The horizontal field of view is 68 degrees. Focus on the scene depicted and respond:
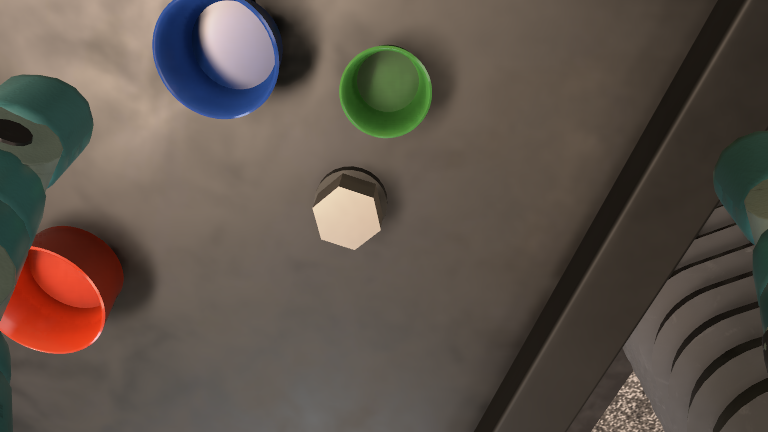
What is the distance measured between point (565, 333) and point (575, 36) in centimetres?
22.2

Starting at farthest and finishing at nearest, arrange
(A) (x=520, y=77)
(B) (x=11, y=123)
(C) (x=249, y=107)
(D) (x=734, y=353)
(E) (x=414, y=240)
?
(D) (x=734, y=353), (E) (x=414, y=240), (A) (x=520, y=77), (C) (x=249, y=107), (B) (x=11, y=123)

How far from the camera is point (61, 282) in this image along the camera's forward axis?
48.7cm

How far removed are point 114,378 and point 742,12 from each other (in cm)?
57.7

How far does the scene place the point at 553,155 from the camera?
1.373ft

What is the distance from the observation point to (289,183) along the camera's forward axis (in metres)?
0.439

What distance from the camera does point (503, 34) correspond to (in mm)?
383

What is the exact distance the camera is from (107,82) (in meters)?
0.412

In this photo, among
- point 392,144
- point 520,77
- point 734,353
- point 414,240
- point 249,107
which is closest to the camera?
point 249,107

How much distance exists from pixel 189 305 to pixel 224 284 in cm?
4.1

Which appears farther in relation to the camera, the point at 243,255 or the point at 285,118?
the point at 243,255

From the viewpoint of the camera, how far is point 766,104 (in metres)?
0.360

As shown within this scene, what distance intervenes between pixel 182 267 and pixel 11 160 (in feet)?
1.343

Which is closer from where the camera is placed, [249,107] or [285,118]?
[249,107]

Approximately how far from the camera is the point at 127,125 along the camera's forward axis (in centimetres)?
42.5

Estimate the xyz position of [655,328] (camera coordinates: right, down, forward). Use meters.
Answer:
(0.290, 0.120, 0.608)

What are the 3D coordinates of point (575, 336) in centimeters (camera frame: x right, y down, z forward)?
(15.0, 9.4, 44.5)

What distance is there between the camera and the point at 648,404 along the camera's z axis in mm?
1543

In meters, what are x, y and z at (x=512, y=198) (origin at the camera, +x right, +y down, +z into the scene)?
(0.098, -0.013, 0.435)

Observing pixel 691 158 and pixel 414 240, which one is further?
pixel 414 240

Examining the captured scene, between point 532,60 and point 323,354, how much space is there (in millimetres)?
304

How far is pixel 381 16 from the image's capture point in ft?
1.255

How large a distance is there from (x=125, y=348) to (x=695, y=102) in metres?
0.501
